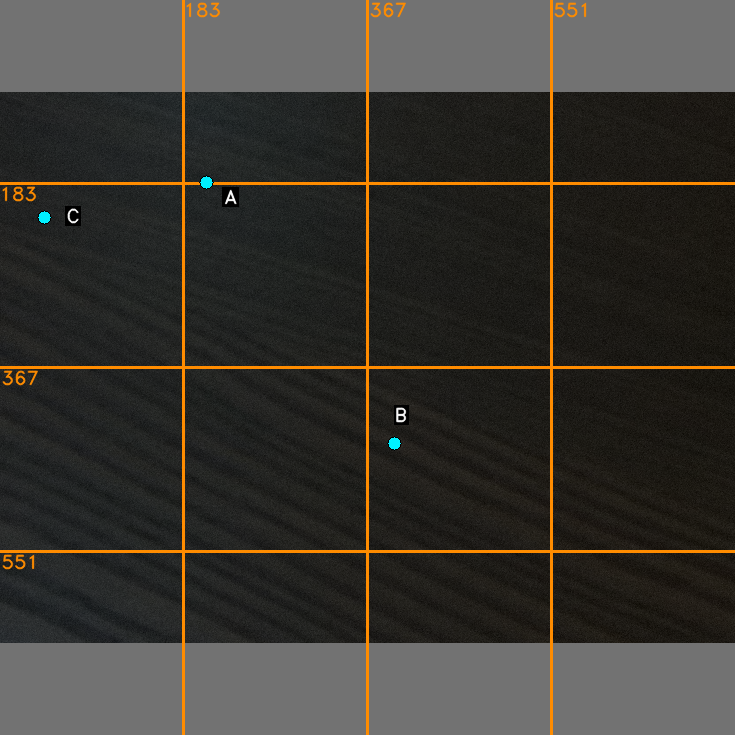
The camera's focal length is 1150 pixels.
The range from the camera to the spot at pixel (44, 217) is 335 millimeters.
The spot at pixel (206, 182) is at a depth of 328 millimeters.
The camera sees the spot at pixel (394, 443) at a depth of 322 millimeters.
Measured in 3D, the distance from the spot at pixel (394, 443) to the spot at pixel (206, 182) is 86 millimeters.
